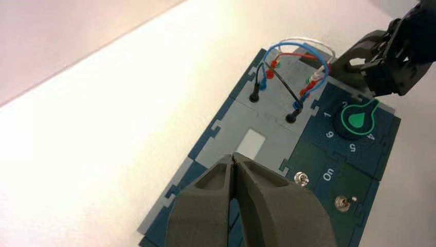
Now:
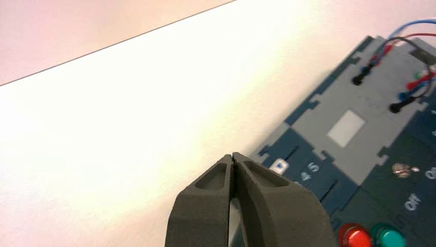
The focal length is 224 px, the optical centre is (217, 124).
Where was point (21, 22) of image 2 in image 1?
out of view
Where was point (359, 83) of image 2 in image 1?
[256, 100]
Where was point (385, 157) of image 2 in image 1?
[287, 169]
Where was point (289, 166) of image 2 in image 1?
hidden
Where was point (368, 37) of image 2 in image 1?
[262, 50]
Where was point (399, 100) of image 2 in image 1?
[294, 109]
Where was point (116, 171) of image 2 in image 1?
[37, 238]
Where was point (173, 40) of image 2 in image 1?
[81, 80]
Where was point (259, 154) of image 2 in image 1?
[166, 196]
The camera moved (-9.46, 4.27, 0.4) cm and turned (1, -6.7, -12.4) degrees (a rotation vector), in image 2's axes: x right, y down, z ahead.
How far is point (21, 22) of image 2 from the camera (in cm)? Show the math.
Match in image 1: out of view, so can't triangulate
Depth by eye: about 42.2 cm
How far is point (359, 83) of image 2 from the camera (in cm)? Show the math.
Match in image 1: (256, 100)
Lens distortion: small
With the camera's turn undone = (256, 100) rotated by (-1, 6.7, 12.4) degrees = (287, 115)
Shift in x = 287 - 359 = -72 px
Pixels from centre = 287 - 217 = 70 px
Depth = (focal length * move right - pixels from centre * move ahead) / shift = (224 * (-9.46) - 70 * 0.4) / (-72) = (-2119.04 - 28) / (-72) = -2147.04 / (-72) = 29.8 cm
